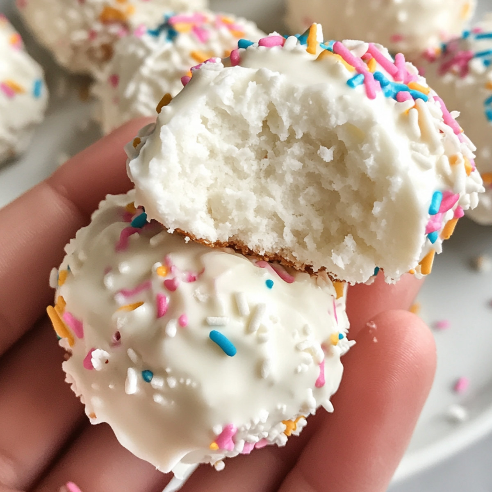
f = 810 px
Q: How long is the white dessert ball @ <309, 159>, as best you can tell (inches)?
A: 2.2 in
